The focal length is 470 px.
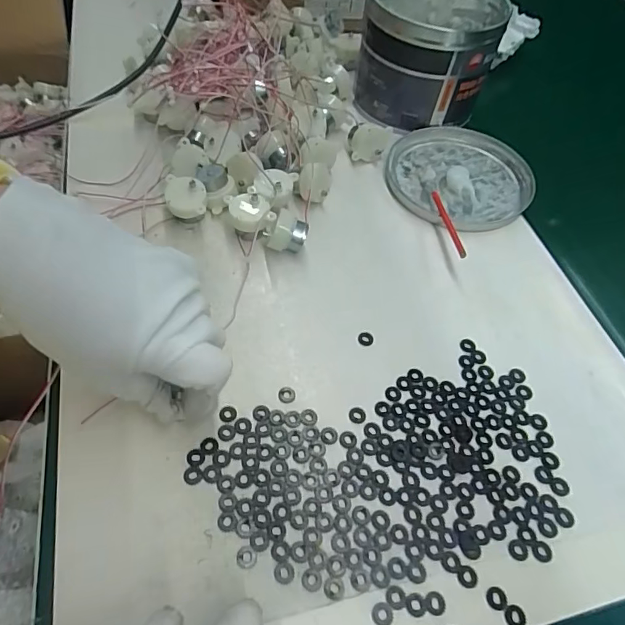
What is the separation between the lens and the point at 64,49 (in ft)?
1.97

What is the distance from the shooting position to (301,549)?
0.25 metres

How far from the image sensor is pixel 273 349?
323 millimetres

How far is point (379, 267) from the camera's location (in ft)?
1.23

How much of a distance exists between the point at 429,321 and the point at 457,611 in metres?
0.18

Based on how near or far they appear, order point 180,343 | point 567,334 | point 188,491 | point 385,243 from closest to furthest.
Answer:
point 180,343 < point 188,491 < point 567,334 < point 385,243

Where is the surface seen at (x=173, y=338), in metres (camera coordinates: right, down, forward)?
(-0.069, 0.012, 0.231)

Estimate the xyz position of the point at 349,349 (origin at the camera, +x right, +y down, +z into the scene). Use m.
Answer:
(0.025, 0.026, 0.329)

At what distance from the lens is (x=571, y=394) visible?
32.2 cm

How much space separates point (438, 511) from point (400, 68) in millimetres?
371

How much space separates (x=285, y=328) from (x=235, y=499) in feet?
0.39

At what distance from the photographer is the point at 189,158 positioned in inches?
15.04

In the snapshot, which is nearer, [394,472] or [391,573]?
[391,573]

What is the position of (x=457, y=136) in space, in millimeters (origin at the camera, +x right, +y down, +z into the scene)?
(143, -174, 469)

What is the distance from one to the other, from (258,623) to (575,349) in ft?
0.89

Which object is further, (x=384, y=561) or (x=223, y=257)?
(x=223, y=257)

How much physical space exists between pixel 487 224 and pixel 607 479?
0.704ft

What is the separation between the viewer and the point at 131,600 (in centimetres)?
23.0

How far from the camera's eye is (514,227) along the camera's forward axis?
408mm

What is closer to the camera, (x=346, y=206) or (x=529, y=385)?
(x=529, y=385)

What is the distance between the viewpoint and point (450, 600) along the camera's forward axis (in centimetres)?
24.7

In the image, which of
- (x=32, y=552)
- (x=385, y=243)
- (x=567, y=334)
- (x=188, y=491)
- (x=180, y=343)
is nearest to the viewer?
(x=180, y=343)
